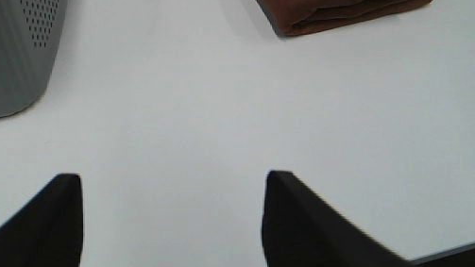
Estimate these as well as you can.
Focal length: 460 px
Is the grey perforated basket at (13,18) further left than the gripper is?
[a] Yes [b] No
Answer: a
